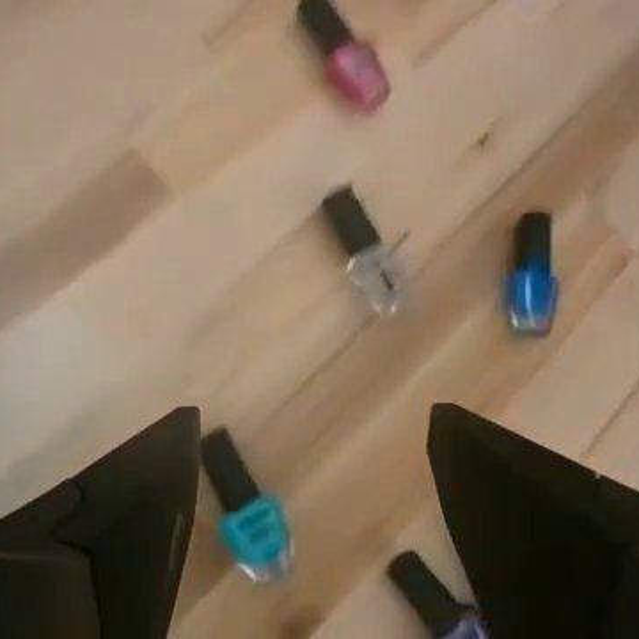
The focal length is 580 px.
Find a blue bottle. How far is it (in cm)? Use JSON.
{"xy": [529, 276], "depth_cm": 27.3}
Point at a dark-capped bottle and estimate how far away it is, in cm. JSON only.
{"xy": [435, 597], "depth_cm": 23.8}
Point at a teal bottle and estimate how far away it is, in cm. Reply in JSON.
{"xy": [251, 520], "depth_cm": 22.5}
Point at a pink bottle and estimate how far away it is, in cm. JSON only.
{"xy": [345, 57], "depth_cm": 27.4}
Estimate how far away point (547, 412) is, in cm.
27.9
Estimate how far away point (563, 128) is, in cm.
31.4
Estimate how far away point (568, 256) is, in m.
0.299
